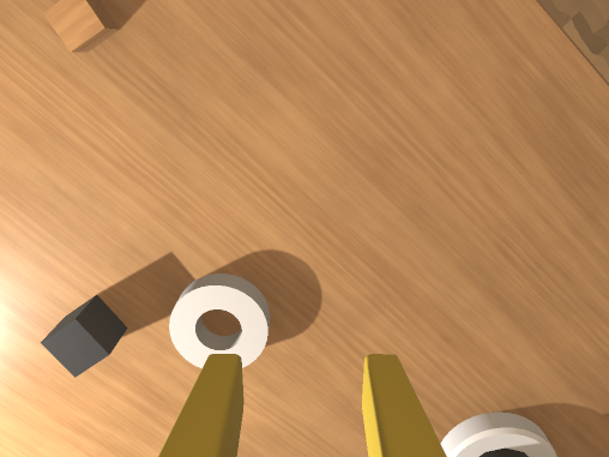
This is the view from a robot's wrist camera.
> Tell me the distance from the camera to the block at (82, 20). Report lengths in inches.
Approximately 11.1 inches.
> Tell me the distance from the camera to point (548, 418). Report lengths in inches.
Approximately 15.4 inches.
> Tell me the distance from the camera to point (330, 308). Report lengths in inches.
Approximately 14.4 inches.
> Tell me the distance from the camera to point (289, 155). Report lengths in inches.
Approximately 12.9 inches.
> Tell me the distance from the camera to point (70, 271). Report lengths in inches.
Approximately 14.1 inches.
> Tell me the distance from the camera to point (528, 88). Report lengths in inches.
Approximately 12.3 inches.
> From where this photo was taken, how far away is point (367, 2) (inches)?
It's roughly 11.8 inches from the lens.
